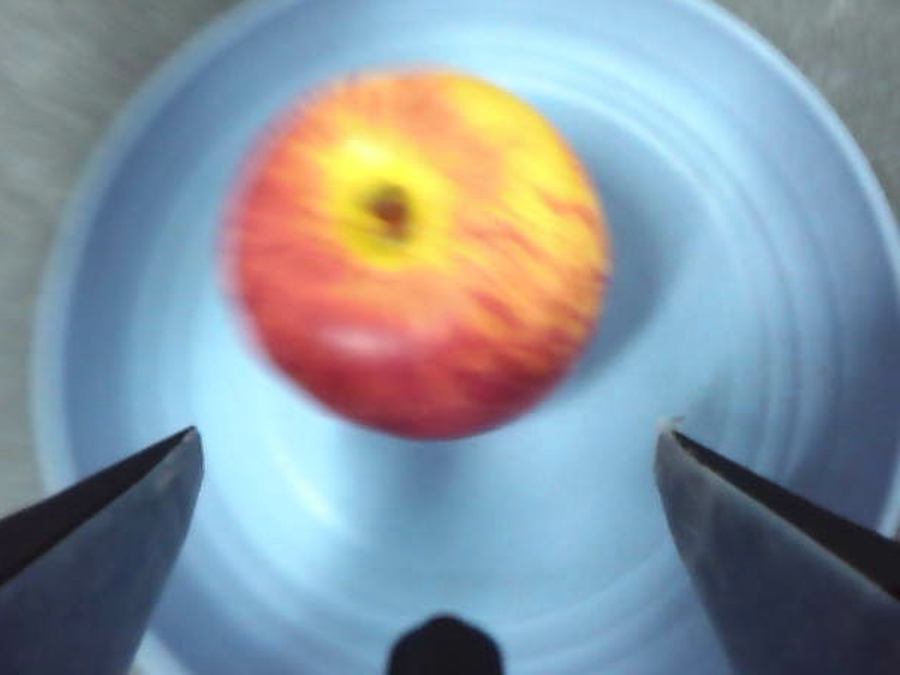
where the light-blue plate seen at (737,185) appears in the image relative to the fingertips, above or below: above
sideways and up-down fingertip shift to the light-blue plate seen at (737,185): right 7.7 centimeters, then up 4.2 centimeters
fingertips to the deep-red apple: 4.5 centimeters
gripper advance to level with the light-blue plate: 5.6 centimeters
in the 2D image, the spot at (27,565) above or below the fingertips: below
